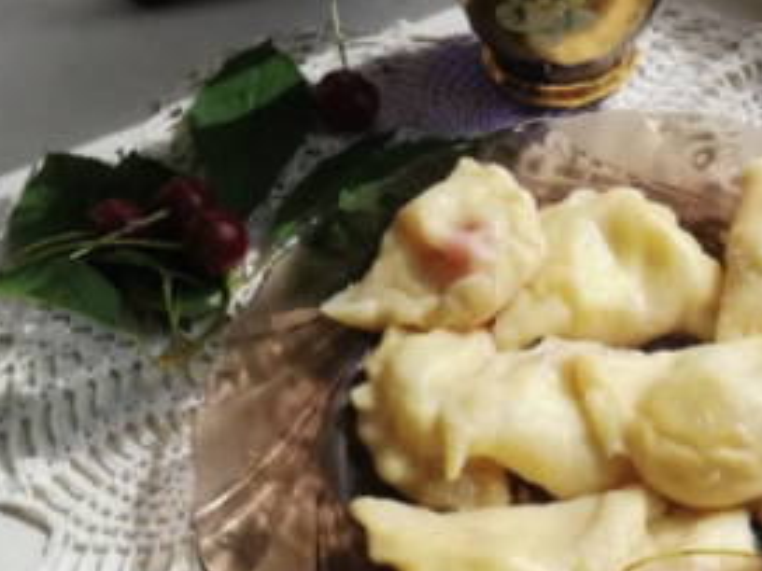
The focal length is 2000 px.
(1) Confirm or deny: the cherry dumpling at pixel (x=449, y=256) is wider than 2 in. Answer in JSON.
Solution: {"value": false}
